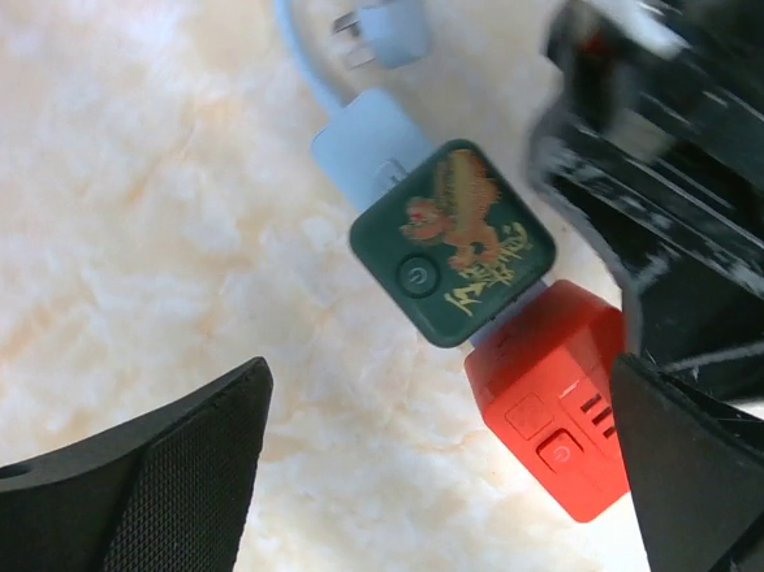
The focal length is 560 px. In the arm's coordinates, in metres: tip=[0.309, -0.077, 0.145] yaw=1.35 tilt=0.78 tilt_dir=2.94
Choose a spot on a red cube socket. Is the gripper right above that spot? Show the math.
Red cube socket: pixel (539, 363)
Going straight down, the gripper lands at: (446, 339)
Gap right in the picture ≈ 0.032 m
Gap up in the picture ≈ -0.008 m
Picture right, in the arm's axes = (cos(yaw), sin(yaw)) = (cos(1.35), sin(1.35)) = (0.219, 0.976)
Picture up, in the arm's axes = (-sin(yaw), cos(yaw)) = (-0.976, 0.219)
Move = gap right × picture right + gap up × picture up = 0.032 × (0.219, 0.976) + (-0.008) × (-0.976, 0.219) = (0.015, 0.029) m
New position = tip + move = (0.309, -0.077) + (0.015, 0.029) = (0.324, -0.048) m
Length of the move = √(0.015² + 0.029²) = 0.033 m
Lined up (within 0.02 m)? 0.033 ≥ 0.02, so no
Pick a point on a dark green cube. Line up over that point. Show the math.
Dark green cube: pixel (452, 242)
Going straight down, the gripper lands at: (446, 339)
Gap right in the picture ≈ 0.002 m
Gap up in the picture ≈ 0.033 m
Picture right, in the arm's axes = (cos(yaw), sin(yaw)) = (cos(1.35), sin(1.35)) = (0.219, 0.976)
Picture up, in the arm's axes = (-sin(yaw), cos(yaw)) = (-0.976, 0.219)
Move = gap right × picture right + gap up × picture up = 0.002 × (0.219, 0.976) + 0.033 × (-0.976, 0.219) = (-0.032, 0.009) m
New position = tip + move = (0.309, -0.077) + (-0.032, 0.009) = (0.277, -0.068) m
Length of the move = √((-0.032)² + 0.009²) = 0.033 m
Lined up before the move (within 0.02 m)? 0.033 ≥ 0.02, so no
